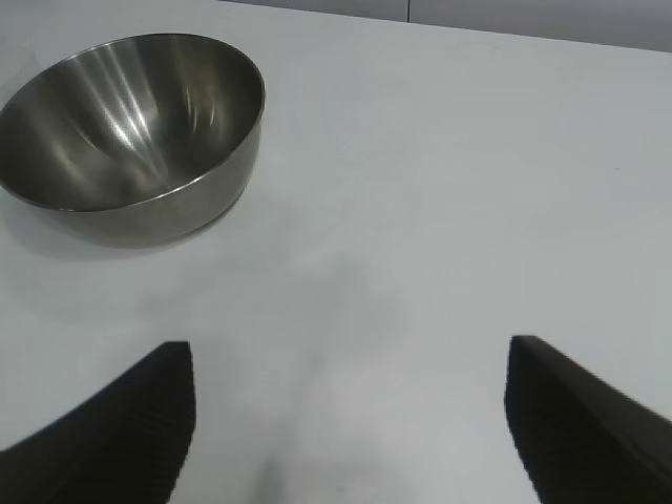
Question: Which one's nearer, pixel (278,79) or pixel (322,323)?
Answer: Pixel (322,323)

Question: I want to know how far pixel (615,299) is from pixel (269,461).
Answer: 271mm

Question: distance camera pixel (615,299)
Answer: 399mm

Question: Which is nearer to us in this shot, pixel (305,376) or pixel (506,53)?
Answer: Pixel (305,376)

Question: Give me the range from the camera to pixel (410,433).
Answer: 336mm

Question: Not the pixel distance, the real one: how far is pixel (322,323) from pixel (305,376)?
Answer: 42mm

